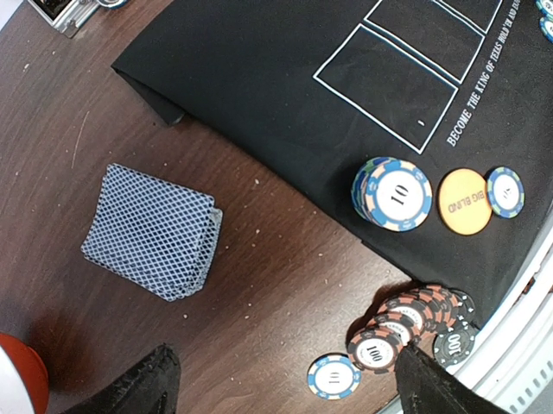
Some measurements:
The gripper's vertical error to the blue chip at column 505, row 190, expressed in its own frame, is 2.9cm up.
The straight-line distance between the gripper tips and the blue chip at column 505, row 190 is 20.3cm.
